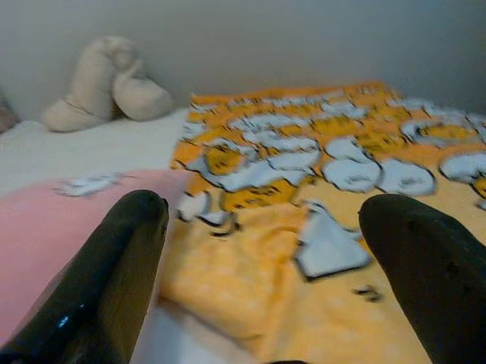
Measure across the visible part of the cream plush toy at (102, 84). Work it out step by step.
Real span ~ 28.5 cm
Endpoints: (96, 40), (108, 120)
Apparent span = sqrt((108 - 96)**2 + (120 - 40)**2) = 81 px
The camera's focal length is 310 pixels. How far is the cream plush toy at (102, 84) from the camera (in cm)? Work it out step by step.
Distance from the camera = focal length * real span / apparent span = 310 * 28.5 / 81 = 109.1 cm
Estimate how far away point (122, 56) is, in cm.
111.0
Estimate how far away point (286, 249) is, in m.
0.33
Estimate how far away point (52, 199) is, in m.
0.30
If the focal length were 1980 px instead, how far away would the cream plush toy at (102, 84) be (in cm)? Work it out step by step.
Distance from the camera = focal length * real span / apparent span = 1980 * 28.5 / 81 = 696.7 cm
